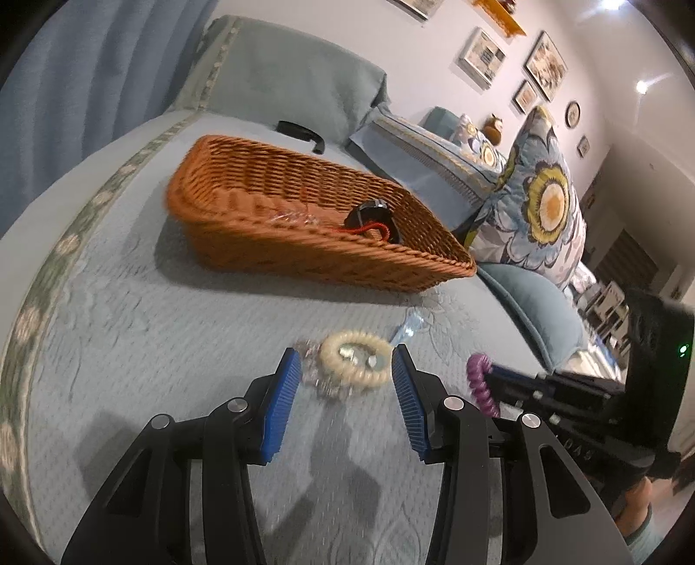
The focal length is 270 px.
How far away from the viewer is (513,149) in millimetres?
441

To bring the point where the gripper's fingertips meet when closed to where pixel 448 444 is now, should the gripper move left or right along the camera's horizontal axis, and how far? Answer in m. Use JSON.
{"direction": "right", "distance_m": 0.030}

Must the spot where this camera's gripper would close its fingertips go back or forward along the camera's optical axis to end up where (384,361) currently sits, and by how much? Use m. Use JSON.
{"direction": "forward", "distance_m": 0.058}

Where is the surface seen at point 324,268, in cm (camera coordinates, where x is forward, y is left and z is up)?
(21.0, 1.8, 1.5)

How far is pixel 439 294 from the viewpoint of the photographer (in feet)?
1.05

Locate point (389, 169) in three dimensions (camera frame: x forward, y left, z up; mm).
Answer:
(792, -135, 379)

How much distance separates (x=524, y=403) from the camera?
0.434 feet

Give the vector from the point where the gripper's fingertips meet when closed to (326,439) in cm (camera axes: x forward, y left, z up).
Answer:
(0.1, 1.1, -4.9)

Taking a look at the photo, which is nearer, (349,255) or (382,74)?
(349,255)

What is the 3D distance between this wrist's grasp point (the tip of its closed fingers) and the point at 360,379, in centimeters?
3.2

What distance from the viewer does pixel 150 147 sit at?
31.1 cm

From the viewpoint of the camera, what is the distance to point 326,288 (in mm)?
231

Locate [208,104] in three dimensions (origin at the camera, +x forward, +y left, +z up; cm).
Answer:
(71.9, 51.4, 68.1)

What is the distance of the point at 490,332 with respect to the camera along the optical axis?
12.35 inches

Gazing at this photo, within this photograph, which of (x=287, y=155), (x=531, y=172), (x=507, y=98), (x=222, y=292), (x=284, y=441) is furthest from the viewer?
(x=507, y=98)

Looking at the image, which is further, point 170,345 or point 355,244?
point 355,244

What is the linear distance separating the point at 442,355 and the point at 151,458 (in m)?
0.23

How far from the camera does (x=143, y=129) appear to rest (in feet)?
1.33

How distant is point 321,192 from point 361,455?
0.957ft

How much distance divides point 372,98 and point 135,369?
1268 mm

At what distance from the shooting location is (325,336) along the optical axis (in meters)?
0.19

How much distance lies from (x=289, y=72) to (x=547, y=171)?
95.0cm

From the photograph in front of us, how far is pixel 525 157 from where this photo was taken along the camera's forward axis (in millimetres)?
407

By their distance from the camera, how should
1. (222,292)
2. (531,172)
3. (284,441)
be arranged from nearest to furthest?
1. (284,441)
2. (222,292)
3. (531,172)

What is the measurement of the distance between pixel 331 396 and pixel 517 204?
50.4 cm

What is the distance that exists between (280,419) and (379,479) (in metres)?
0.09
